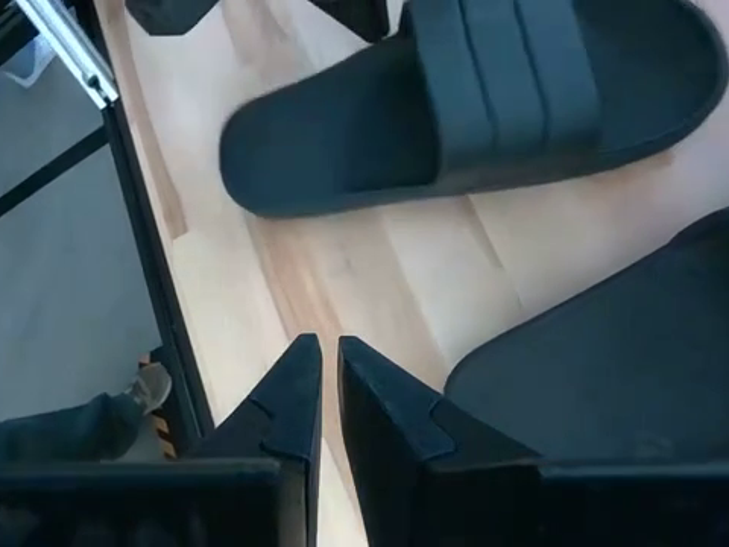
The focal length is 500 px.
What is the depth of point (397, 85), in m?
0.280
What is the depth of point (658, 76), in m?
0.218
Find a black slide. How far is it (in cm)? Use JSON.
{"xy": [518, 91], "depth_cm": 20.3}
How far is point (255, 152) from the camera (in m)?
0.315
